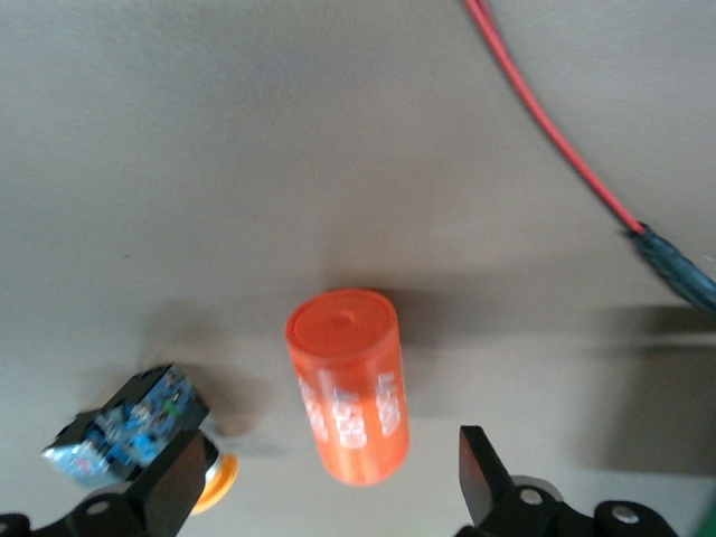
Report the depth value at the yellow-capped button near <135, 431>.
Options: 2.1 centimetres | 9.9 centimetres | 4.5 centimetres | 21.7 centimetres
21.7 centimetres
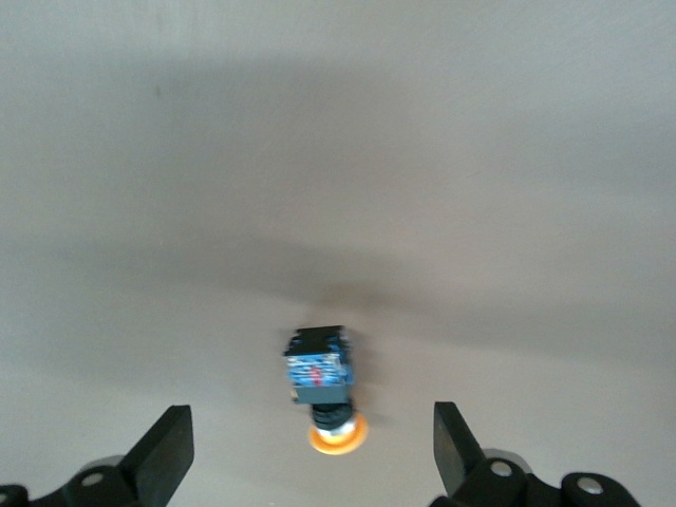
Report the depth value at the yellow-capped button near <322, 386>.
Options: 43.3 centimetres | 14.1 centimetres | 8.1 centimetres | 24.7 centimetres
24.7 centimetres
